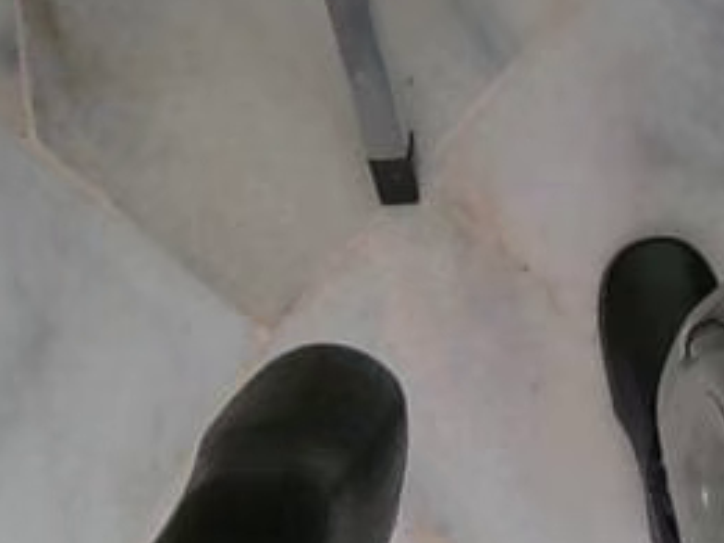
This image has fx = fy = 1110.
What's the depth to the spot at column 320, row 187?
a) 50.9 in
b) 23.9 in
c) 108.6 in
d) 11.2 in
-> b)
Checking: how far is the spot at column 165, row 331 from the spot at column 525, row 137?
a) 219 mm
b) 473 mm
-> a)
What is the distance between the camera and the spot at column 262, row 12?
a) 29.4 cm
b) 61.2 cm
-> b)
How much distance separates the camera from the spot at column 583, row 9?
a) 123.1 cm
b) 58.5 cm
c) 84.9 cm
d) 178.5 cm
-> b)
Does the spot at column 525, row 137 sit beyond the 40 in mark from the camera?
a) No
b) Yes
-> a)
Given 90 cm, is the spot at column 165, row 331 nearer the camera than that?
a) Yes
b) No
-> a)
